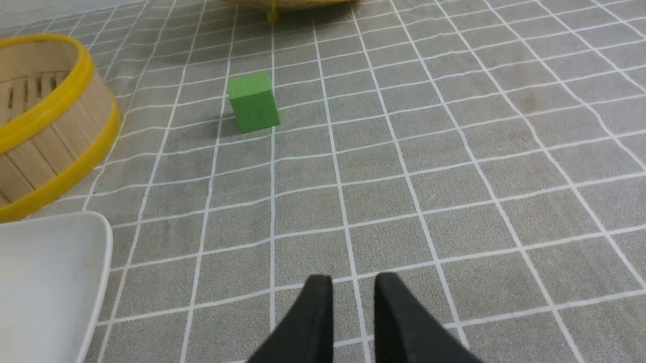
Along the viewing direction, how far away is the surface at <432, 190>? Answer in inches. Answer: 12.1in.
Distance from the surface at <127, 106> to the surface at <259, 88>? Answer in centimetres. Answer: 17.0cm.
